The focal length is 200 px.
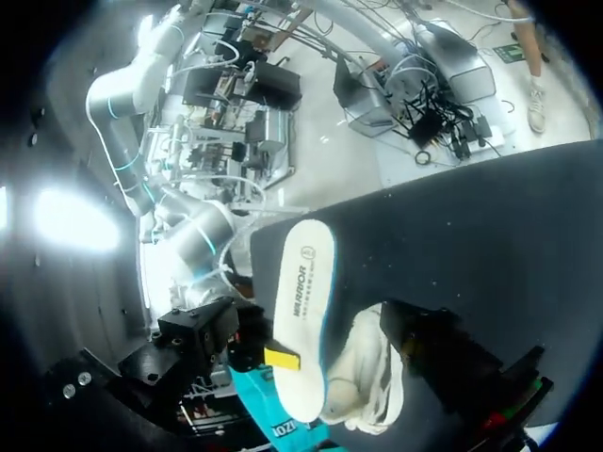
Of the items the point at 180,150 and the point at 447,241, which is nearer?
the point at 447,241

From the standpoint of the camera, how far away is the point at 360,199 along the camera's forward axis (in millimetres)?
318

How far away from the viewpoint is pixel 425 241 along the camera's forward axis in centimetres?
22.6

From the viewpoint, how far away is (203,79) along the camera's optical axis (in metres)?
1.311

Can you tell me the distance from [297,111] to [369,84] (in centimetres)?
127.9

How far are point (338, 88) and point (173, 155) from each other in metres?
1.446

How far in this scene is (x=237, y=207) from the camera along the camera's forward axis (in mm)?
1306

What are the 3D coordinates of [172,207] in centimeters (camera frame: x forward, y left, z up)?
(40.1, 32.6, 6.0)

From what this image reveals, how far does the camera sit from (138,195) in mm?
435

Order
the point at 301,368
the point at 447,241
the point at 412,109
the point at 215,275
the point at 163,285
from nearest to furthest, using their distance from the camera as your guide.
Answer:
the point at 301,368, the point at 447,241, the point at 215,275, the point at 412,109, the point at 163,285

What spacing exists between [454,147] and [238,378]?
1299 mm

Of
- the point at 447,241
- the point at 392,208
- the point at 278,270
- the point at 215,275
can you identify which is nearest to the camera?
the point at 447,241

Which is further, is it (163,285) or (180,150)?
(163,285)

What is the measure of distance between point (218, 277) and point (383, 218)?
320 mm

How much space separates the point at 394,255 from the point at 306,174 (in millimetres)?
1527

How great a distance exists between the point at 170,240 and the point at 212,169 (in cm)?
356.4

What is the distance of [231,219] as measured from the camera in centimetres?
37.8

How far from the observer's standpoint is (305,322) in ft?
0.575

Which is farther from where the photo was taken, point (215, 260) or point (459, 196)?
point (215, 260)

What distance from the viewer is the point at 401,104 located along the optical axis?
71.7cm

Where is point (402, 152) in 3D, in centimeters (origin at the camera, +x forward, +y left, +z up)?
(86.7, -48.1, 40.6)

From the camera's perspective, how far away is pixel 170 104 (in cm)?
415.0

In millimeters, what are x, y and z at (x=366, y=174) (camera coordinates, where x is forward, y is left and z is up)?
(1163, -362, 357)
